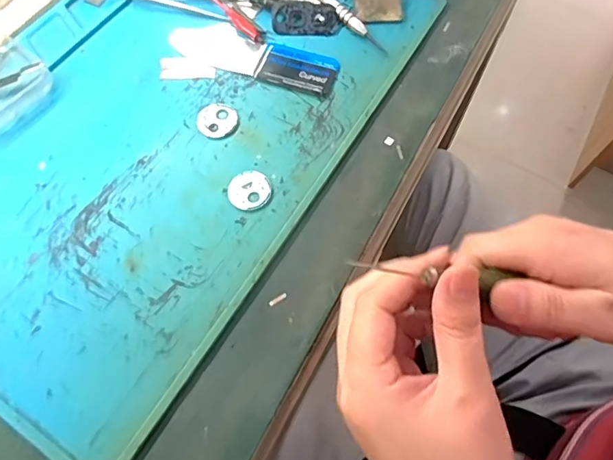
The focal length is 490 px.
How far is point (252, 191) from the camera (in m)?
0.300
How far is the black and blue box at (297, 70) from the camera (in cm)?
34.8
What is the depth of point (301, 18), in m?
0.363
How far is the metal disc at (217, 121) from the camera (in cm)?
32.5
